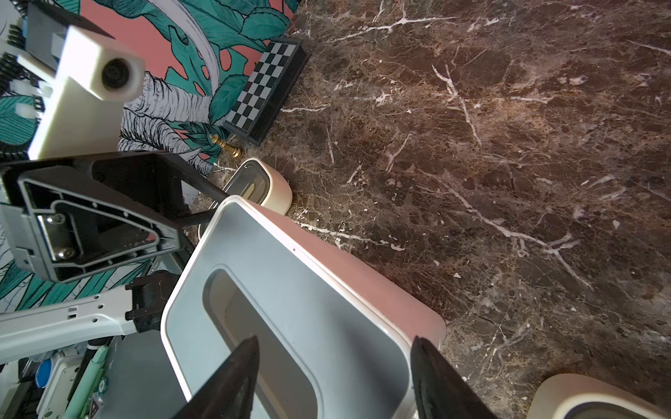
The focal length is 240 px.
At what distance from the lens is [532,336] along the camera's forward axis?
0.258m

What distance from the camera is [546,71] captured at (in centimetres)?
31.9

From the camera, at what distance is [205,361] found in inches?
6.22

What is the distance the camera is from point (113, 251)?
0.147 metres

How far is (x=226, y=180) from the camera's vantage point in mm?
601

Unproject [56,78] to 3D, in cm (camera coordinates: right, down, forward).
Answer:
(-15.3, -7.1, 13.0)

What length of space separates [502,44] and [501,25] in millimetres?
34

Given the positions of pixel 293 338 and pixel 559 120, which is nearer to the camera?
pixel 293 338

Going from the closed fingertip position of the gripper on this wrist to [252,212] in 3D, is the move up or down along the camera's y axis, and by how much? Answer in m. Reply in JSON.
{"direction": "up", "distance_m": 0.053}

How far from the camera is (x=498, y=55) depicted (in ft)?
1.167

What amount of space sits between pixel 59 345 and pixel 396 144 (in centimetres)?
59.6

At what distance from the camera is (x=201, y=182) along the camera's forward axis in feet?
0.651

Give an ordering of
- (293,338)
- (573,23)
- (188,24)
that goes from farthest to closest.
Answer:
(188,24), (573,23), (293,338)

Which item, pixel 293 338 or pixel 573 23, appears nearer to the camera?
pixel 293 338

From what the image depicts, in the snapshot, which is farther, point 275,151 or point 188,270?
point 275,151

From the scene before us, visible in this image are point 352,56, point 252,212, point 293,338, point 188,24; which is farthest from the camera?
point 188,24

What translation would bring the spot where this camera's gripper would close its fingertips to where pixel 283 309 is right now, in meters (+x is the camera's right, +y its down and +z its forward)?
(-0.029, 0.000, 0.041)

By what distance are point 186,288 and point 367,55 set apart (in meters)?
0.504

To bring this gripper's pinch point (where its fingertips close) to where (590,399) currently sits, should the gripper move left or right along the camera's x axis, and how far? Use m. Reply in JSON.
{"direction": "right", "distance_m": 0.202}

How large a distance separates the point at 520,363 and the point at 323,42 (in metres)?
0.659

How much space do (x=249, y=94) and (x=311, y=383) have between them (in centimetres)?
62.7

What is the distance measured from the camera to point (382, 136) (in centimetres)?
41.5

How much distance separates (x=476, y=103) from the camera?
1.157 ft

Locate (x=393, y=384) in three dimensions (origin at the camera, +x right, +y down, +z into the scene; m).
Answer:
(0.026, 0.066, 0.099)

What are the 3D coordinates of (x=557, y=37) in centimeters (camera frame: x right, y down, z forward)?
(31.0, -22.9, 32.3)

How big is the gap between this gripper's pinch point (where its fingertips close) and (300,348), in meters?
0.038

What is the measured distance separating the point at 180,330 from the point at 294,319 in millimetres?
107
